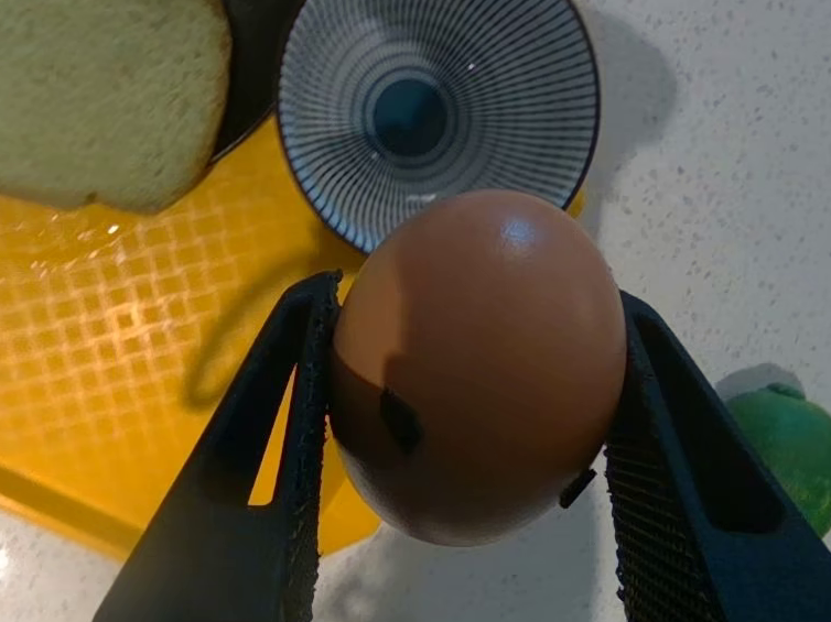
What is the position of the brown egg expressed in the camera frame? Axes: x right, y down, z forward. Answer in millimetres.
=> 11, -2, 91
